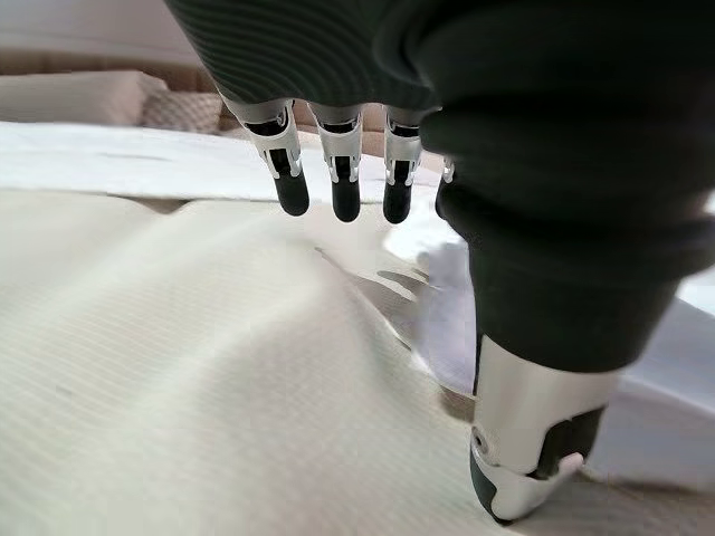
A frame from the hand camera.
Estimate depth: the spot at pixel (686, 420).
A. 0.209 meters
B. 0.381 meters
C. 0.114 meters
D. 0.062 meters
C
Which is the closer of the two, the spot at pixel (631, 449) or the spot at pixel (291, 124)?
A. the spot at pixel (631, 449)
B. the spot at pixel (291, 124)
A
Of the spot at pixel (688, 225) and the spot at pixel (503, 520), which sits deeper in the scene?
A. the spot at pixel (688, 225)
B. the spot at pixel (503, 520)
B
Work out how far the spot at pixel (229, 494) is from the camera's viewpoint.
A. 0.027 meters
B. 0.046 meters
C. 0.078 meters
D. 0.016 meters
C
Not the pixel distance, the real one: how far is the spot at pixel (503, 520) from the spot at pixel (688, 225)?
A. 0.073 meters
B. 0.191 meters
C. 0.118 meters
A
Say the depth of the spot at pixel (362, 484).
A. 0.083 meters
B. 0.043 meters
A
